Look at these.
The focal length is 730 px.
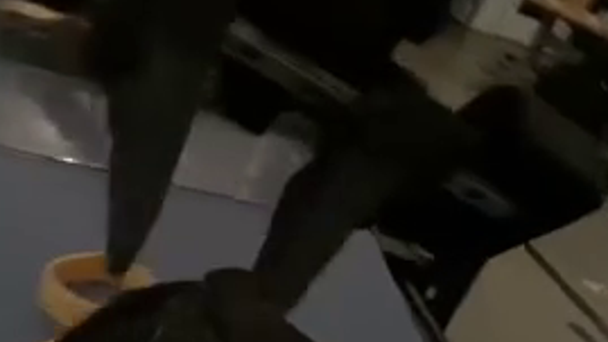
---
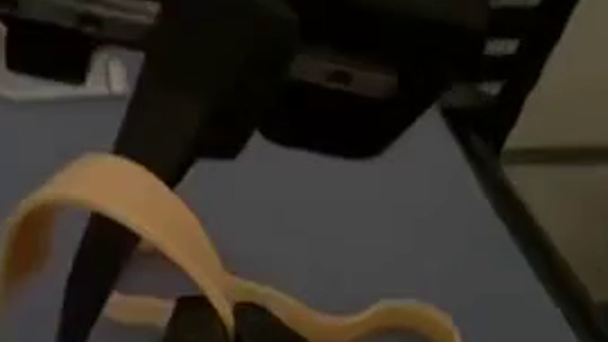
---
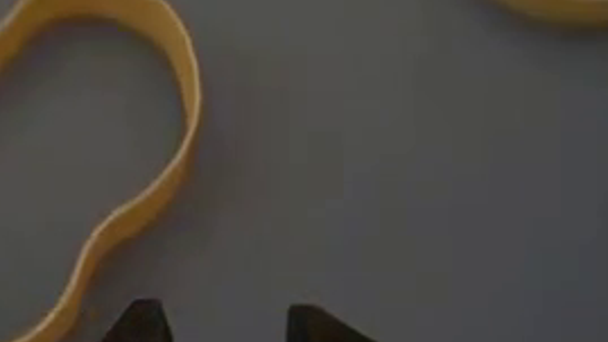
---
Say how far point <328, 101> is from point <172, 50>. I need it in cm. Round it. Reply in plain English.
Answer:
Straight line: 5 centimetres.
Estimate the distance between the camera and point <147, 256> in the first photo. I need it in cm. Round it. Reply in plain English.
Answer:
Maybe 37 centimetres.
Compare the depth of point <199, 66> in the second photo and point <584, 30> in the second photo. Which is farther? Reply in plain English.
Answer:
My answer is point <584, 30> in the second photo.
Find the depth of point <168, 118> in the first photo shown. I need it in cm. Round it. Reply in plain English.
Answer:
It's 18 centimetres away.
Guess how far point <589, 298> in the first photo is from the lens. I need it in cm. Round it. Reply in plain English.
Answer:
Close to 295 centimetres.
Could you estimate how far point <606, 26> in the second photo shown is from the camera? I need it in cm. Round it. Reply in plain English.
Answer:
About 255 centimetres from the camera.
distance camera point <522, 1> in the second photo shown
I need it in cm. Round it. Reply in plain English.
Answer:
64 centimetres from the camera.
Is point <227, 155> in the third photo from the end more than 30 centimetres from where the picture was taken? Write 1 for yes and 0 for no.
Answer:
1
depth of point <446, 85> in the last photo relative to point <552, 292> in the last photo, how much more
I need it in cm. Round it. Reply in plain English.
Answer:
About 3 centimetres.
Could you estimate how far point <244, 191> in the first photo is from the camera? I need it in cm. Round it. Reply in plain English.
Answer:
That's 49 centimetres.
